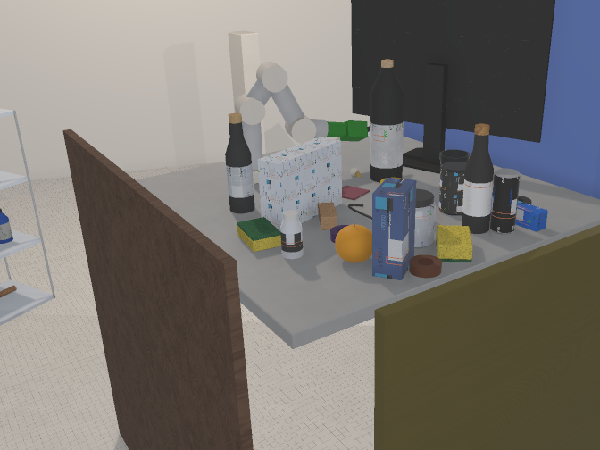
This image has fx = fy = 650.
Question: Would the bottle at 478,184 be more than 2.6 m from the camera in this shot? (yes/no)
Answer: no

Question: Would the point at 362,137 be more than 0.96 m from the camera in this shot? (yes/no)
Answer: yes

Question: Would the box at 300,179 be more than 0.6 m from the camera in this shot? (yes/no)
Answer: yes

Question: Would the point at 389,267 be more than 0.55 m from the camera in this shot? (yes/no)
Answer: yes

